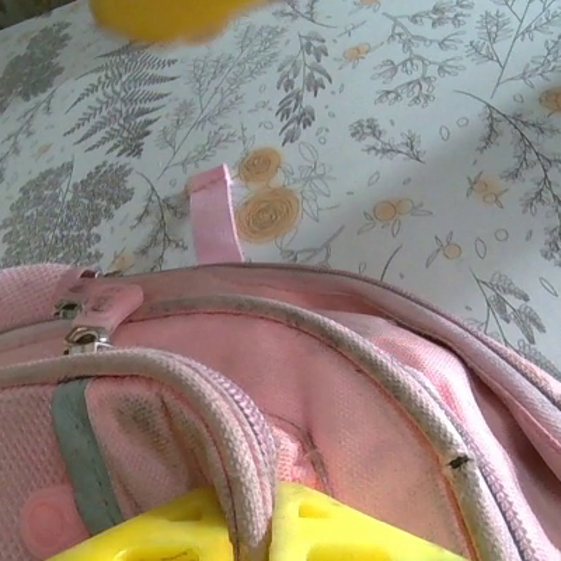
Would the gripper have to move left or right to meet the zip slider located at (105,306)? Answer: left
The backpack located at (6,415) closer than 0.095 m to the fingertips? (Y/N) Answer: Y
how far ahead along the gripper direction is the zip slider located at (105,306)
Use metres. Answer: 0.065
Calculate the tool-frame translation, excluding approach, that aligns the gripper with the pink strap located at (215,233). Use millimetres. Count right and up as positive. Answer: [-18, -20]
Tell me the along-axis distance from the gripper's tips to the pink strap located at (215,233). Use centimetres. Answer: 22.4
